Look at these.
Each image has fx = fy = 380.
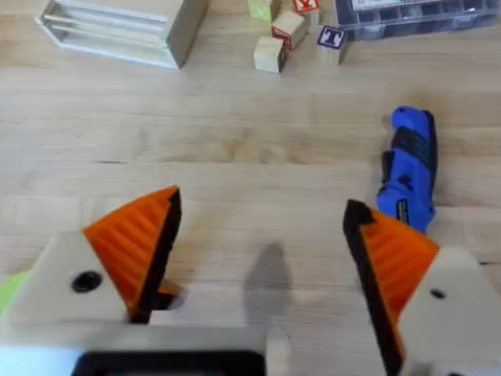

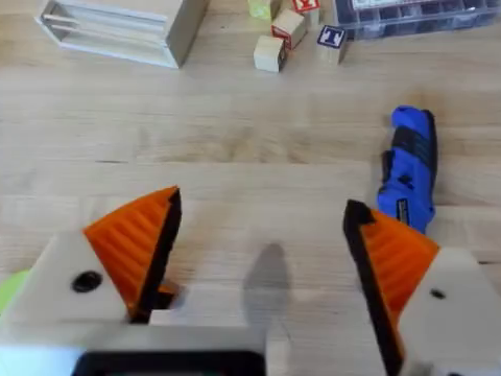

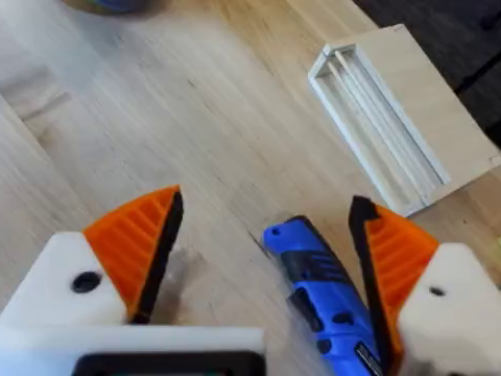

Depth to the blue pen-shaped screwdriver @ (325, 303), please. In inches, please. 11.6
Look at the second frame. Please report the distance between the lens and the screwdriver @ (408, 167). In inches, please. 14.8
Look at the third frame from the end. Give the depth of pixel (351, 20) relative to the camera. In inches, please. 17.5
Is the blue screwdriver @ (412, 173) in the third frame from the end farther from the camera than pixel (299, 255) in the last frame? yes
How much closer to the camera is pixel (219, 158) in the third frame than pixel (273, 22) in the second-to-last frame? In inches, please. 3.9
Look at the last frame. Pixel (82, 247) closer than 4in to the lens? no
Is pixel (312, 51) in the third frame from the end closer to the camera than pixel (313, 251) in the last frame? no
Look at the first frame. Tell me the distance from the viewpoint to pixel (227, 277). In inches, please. 15.9
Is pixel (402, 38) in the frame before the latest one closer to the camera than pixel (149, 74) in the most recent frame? no
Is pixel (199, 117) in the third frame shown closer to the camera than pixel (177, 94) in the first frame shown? yes
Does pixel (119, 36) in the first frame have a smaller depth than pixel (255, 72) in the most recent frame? no
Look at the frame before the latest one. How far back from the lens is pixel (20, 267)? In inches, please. 17.2
